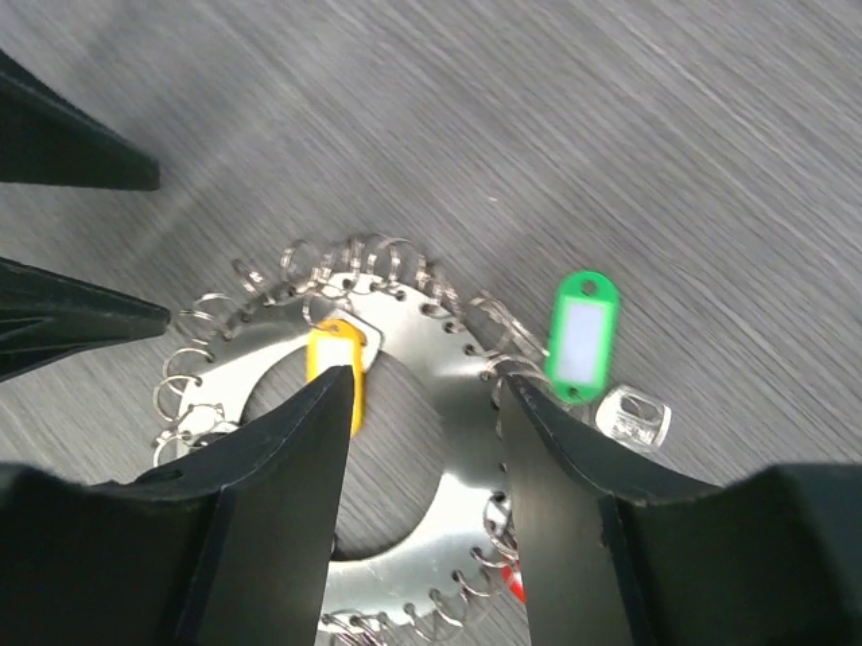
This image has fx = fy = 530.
### If the aim is to nudge the green-tagged key seen at <587, 296> so it ends up further from the yellow-tagged key seen at <333, 342>, should the gripper contact the green-tagged key seen at <587, 296> on its left or right side from the camera's perspective?
left

### Would nudging the green-tagged key seen at <587, 296> leftward in the camera's view give it more room from the yellow-tagged key seen at <333, 342>?
no

